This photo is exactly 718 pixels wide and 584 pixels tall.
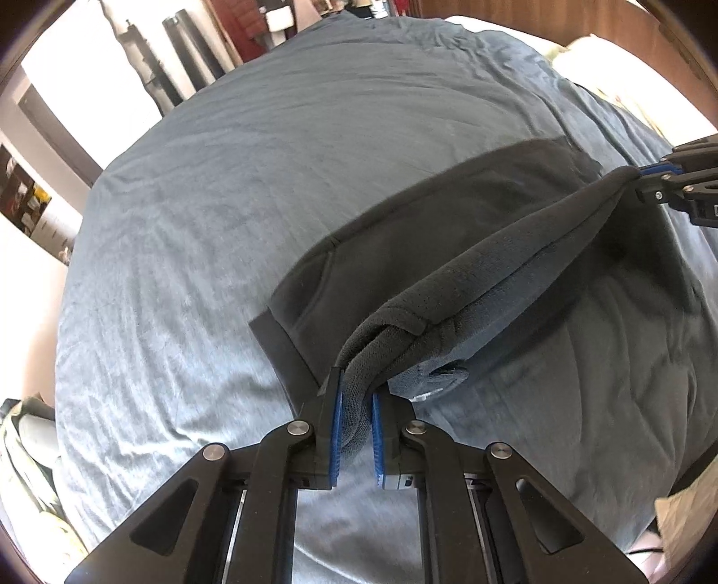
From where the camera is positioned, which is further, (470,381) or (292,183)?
(292,183)

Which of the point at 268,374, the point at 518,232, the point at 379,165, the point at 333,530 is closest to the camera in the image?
the point at 518,232

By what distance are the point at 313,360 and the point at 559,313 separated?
0.236 meters

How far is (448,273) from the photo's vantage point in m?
0.126

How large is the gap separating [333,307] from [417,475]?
191 millimetres

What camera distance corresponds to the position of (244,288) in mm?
301

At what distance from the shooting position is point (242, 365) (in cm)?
26.5

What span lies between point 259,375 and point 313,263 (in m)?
0.123

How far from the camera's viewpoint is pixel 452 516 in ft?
0.144

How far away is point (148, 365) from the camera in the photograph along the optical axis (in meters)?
0.293

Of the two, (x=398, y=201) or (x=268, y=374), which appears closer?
(x=268, y=374)

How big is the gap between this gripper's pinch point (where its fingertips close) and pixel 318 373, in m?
0.106

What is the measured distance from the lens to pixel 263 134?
0.444 metres

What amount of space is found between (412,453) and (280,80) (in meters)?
0.889

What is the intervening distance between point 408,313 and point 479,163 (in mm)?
303

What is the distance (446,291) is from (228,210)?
0.363 meters

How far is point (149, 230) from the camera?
414 millimetres

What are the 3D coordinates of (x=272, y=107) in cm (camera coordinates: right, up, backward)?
(-19.2, 45.4, -49.7)

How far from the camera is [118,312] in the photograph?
349 mm

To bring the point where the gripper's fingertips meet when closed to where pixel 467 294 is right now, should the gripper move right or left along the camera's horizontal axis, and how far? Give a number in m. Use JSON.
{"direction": "right", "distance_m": 0.052}

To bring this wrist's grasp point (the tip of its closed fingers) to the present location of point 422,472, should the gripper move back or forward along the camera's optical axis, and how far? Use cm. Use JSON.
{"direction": "back", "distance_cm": 6.7}

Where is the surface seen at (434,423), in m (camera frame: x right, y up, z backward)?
(0.066, -0.099, -0.209)

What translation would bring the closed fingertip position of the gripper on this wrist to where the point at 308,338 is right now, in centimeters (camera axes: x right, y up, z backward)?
(-4.1, 0.6, -10.7)

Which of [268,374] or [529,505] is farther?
[268,374]

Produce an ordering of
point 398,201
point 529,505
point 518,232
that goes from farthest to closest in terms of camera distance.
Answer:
point 398,201 > point 518,232 > point 529,505

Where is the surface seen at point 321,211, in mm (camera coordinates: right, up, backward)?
(-42, 113, -322)

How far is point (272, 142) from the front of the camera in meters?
0.421
